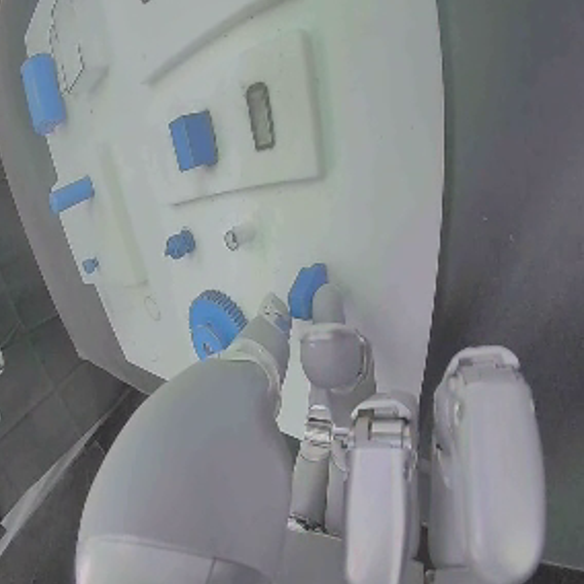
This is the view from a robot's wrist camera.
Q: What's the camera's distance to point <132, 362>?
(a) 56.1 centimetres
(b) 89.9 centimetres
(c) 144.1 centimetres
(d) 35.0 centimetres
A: (d)
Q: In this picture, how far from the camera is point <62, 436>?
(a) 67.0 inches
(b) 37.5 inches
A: (b)
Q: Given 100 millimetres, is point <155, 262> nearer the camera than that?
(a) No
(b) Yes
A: (a)
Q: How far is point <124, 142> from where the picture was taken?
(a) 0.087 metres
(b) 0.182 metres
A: (b)
